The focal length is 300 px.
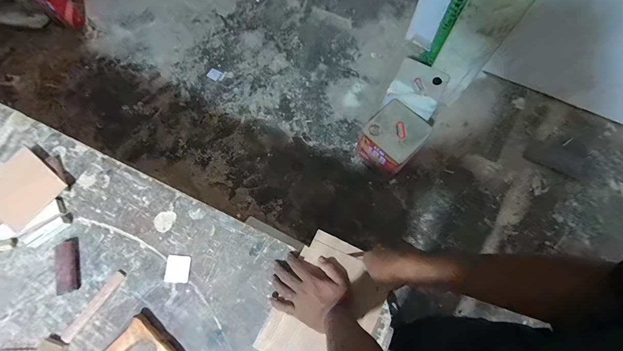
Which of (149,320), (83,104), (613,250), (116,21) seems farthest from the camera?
(116,21)

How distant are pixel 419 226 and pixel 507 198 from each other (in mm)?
471

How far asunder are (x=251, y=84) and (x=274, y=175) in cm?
56.6

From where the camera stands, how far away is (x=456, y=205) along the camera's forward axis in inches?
58.41

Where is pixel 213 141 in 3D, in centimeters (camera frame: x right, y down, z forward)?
(-51.9, -17.7, 160.7)

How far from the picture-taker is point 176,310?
59.9cm

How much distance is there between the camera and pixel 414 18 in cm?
172.5

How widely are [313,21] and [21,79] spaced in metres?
1.638

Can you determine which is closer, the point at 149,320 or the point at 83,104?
the point at 149,320

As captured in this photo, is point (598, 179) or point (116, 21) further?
point (116, 21)

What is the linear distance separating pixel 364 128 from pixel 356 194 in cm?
34.3

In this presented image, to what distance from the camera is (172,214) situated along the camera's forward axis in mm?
661

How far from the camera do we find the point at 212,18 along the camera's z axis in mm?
1882

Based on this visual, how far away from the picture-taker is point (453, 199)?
4.899ft

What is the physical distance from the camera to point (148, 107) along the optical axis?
167.8cm

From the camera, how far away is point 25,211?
2.121 feet

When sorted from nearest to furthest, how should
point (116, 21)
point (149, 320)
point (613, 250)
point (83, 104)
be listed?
point (149, 320)
point (613, 250)
point (83, 104)
point (116, 21)

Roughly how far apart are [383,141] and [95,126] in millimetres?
1499

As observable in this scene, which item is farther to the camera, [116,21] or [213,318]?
[116,21]

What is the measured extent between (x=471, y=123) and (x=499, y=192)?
38.4cm

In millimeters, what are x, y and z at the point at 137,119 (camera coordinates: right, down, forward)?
(-942, -304, 1653)

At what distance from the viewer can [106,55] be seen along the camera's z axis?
1775 millimetres

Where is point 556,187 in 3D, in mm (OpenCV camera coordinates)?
(1210, 59, 1507)
